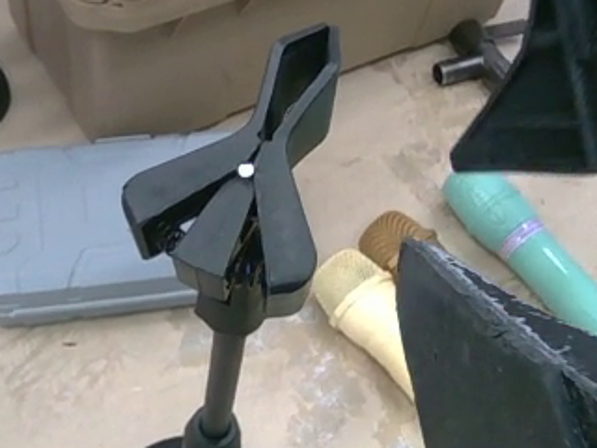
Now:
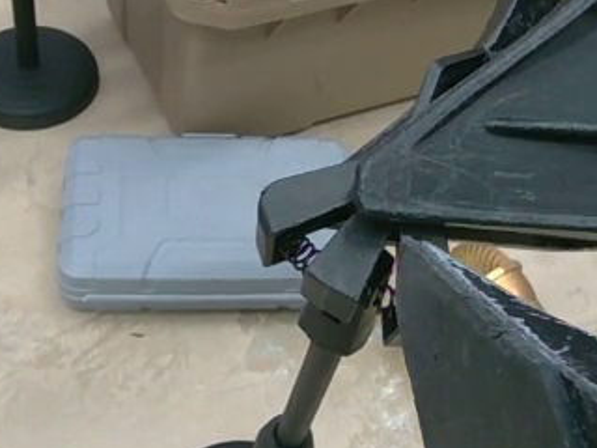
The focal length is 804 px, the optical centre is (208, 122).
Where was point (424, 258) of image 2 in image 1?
on the gripper
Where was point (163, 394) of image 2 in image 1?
[100, 400]
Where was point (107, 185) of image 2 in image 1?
[24, 199]
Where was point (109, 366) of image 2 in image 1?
[43, 379]
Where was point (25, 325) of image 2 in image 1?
out of view
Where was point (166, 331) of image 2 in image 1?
[98, 337]
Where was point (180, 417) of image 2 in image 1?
[118, 420]
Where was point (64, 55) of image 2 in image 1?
out of view
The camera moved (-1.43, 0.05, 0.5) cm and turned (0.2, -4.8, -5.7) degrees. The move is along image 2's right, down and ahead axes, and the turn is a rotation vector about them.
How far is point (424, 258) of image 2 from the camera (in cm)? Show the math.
Match in image 1: it moves with the camera, so can't triangulate
Depth by eye ~ 13.1 cm
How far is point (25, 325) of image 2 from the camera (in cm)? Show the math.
Match in image 1: out of view, so can't triangulate
Depth by eye ~ 50.1 cm
